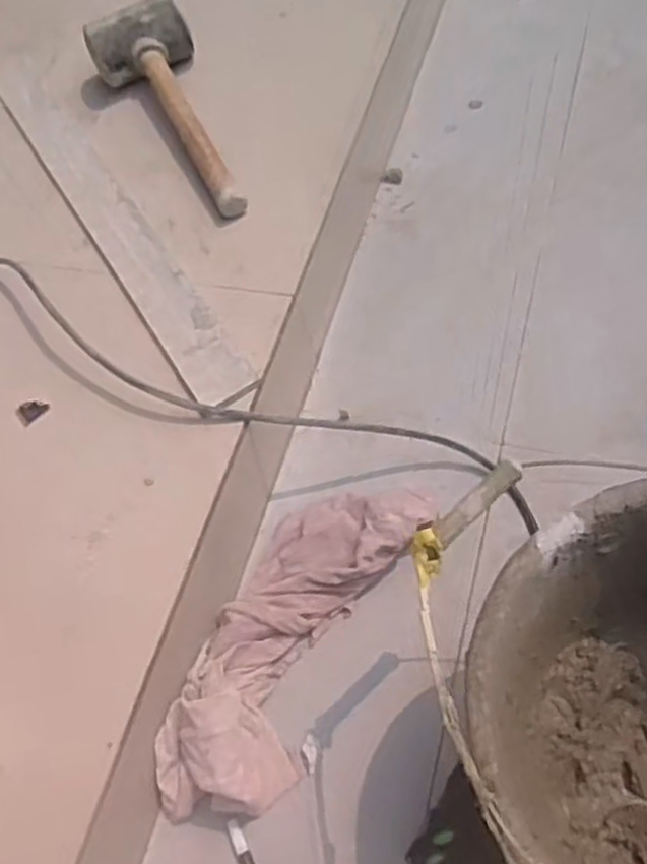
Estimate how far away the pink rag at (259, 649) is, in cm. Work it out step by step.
Opposite edges: (349, 493), (183, 820)
Actual size ≈ 28.1 cm
Apparent size = √((349 - 183)² + (820 - 493)²) = 367 px
Focal length ≈ 770 px
Distance = focal length × actual size / apparent size = 770 × 28.1 / 367 = 59.0 cm
